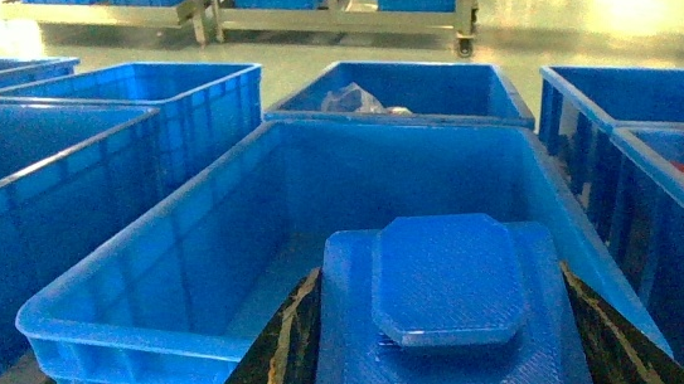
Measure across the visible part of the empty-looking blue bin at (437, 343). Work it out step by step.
Actual size ≈ 3.8 cm
Edge pixels: (320, 343), (580, 343)
Size in pixels = 580 - 320 = 260 px
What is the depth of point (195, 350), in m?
0.23
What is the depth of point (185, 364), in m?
0.24
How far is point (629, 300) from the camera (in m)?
0.28
